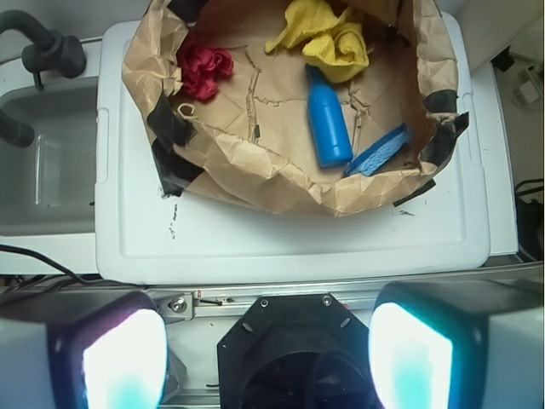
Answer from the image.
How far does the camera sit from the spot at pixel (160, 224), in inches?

The spot at pixel (160, 224) lies at roughly 11.9 in from the camera.

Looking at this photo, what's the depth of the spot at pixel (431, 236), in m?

The range from the camera to the spot at pixel (431, 236) is 0.300 m.

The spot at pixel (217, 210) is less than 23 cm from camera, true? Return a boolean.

False

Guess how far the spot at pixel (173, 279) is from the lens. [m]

Along the camera's viewing axis, the spot at pixel (173, 279) is 0.297 m out.

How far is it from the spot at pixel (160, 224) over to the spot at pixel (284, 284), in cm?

Going straight from the spot at pixel (160, 224) to the spot at pixel (284, 284) covers 14.8 cm.

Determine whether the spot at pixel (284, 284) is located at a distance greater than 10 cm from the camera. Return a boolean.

True

